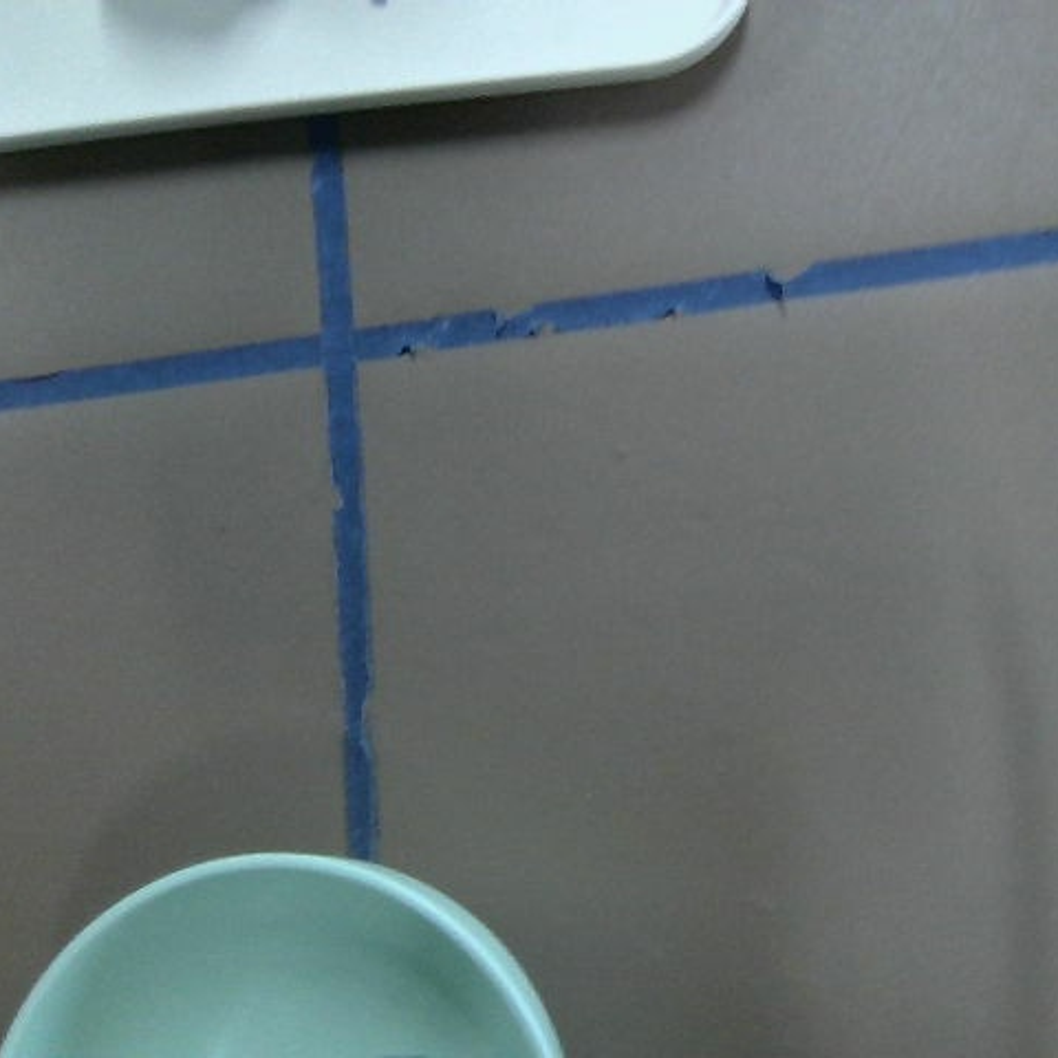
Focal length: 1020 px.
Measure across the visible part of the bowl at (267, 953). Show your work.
Real size ~ 10.0 cm
Opposite edges: (60, 955), (510, 955)
Apparent size = 510 - 60 = 450 px
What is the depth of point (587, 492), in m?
0.288
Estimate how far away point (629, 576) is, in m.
0.283
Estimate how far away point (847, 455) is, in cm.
28.1
